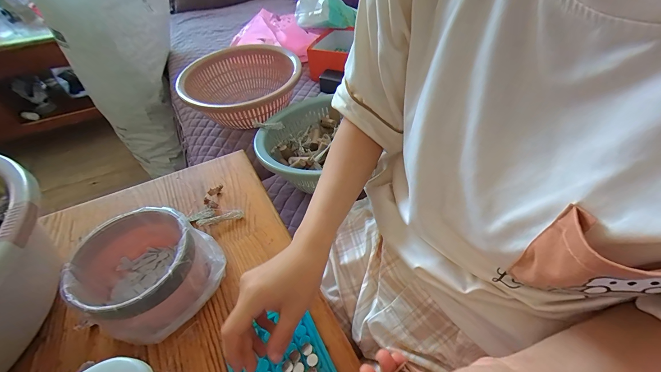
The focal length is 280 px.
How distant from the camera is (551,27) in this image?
0.529 feet

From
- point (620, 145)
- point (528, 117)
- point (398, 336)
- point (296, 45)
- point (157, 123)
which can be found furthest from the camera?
point (157, 123)

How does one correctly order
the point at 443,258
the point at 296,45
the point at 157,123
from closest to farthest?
the point at 443,258
the point at 296,45
the point at 157,123

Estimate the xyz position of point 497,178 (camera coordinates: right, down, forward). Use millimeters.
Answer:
(120, -5, 205)

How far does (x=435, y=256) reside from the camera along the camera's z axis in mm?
289

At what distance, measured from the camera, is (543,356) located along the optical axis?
0.203 metres

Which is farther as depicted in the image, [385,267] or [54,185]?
[54,185]

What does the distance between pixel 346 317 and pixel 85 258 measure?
11.89 inches

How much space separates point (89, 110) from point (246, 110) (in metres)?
1.184

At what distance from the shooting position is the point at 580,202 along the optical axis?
0.161 metres

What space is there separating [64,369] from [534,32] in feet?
1.631

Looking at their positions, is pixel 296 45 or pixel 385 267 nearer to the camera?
pixel 385 267

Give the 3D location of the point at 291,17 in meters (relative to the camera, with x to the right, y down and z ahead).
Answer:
(-0.145, -0.633, 1.070)

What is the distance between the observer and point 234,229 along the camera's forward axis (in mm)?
410

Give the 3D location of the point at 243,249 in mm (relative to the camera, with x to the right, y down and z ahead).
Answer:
(-119, 87, 387)

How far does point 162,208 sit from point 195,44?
3.538 feet

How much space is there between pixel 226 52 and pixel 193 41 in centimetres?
54.9

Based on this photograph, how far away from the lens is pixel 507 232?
205 mm

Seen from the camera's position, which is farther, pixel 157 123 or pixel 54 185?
pixel 54 185

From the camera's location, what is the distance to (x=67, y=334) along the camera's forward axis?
319mm

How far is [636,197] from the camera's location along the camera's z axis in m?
0.143

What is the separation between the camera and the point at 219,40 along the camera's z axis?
1.169 meters

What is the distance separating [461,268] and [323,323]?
0.160 meters
